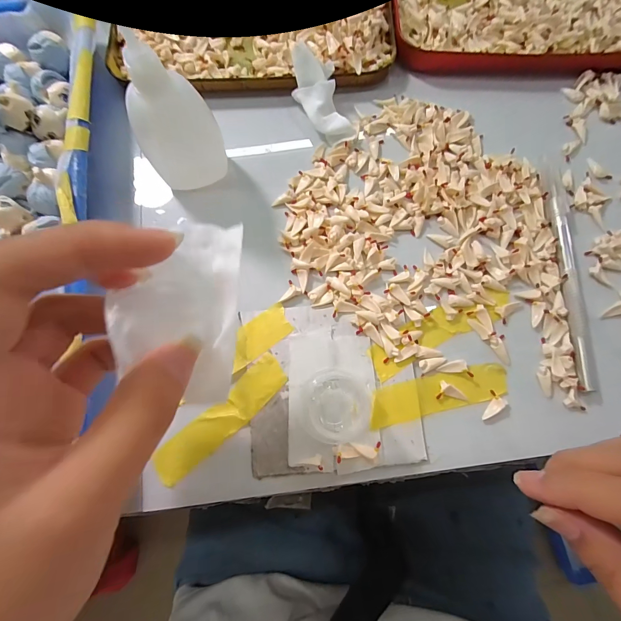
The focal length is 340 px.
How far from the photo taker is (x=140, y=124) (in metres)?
0.177

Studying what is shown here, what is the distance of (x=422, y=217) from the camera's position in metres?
0.213

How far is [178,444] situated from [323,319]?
0.105 m

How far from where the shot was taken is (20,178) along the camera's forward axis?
20.5cm

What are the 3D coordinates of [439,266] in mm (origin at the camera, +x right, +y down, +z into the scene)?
(77, -26, 204)

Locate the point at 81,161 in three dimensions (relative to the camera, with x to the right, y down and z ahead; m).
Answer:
(-0.134, -0.088, 0.201)

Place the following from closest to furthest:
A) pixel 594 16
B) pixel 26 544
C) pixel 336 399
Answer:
1. pixel 26 544
2. pixel 336 399
3. pixel 594 16

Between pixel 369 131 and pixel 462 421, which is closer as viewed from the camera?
pixel 462 421

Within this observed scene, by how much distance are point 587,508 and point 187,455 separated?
18.0 cm

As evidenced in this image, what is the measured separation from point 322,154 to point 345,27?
0.301 feet

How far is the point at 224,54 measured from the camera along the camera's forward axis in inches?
9.79

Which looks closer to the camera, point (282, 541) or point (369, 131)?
point (369, 131)

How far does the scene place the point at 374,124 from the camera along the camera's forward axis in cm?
23.3

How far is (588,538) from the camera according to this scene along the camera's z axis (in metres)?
0.133

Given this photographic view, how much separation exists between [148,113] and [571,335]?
25.6cm

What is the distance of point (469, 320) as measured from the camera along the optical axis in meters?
0.200

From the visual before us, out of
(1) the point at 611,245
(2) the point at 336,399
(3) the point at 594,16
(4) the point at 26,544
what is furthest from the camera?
(3) the point at 594,16

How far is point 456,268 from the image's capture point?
204mm

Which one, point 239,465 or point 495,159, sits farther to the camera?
point 495,159

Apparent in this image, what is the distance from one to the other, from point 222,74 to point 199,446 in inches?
9.59

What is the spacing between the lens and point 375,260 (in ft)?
0.682

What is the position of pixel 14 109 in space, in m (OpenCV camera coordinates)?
(-0.174, -0.118, 0.201)

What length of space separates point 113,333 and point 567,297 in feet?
0.757
